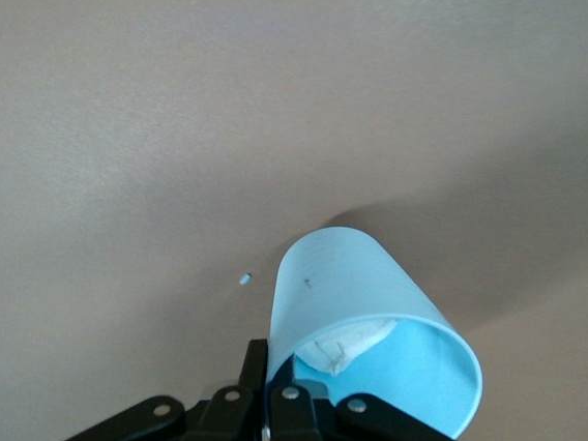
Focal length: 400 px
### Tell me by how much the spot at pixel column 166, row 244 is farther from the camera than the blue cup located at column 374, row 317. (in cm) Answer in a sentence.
The front-to-back separation from the blue cup located at column 374, row 317 back to the spot at pixel column 166, row 244 is 10.3 cm.

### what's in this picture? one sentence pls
A black gripper at the bottom edge is at a light blue cup lying tilted with something white and crumpled inside, against a plain greyish-beige surface.

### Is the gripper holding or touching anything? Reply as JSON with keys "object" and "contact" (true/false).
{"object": "light blue cup", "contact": true}

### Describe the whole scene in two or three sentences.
A light blue cup sits tilted at the black gripper, its open end facing the lower right and a crumpled white item visible inside. The background is a plain greyish-beige surface with soft shadows. A tiny light blue bit lies to the left of the cup, and nothing else is around.

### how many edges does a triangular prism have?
Nine edges

